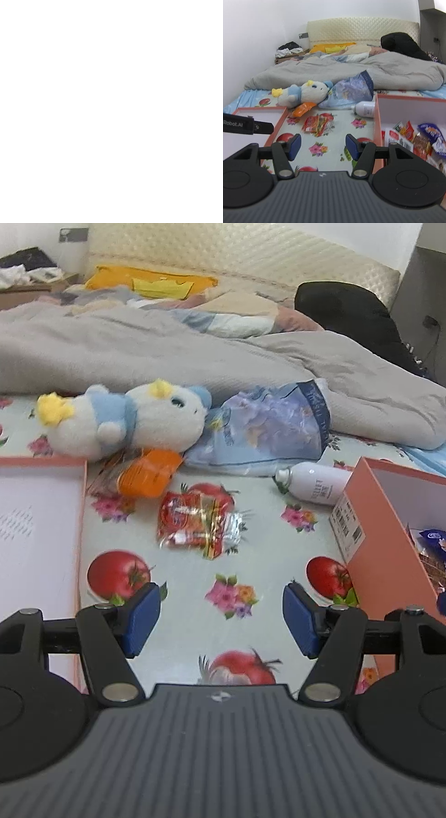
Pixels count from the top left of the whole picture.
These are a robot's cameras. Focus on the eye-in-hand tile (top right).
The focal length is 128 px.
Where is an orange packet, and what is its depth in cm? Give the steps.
Pixel: (303, 109)
Opposite edges: (292, 117), (312, 102)
Apparent size = √((312 − 292)² + (117 − 102)²) = 25 px
Real size ≈ 10.0 cm
Distance from the camera = focal length × real size ÷ apparent size = 128 × 10.0 ÷ 25 = 51.2 cm
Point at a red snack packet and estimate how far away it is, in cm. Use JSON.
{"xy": [317, 124], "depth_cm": 45.4}
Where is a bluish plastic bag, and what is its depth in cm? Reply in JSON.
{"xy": [352, 91], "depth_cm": 52.6}
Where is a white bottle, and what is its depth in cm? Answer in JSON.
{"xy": [364, 107], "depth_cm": 44.6}
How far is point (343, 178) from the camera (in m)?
0.052
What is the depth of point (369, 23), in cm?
152.3
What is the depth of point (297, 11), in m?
1.726
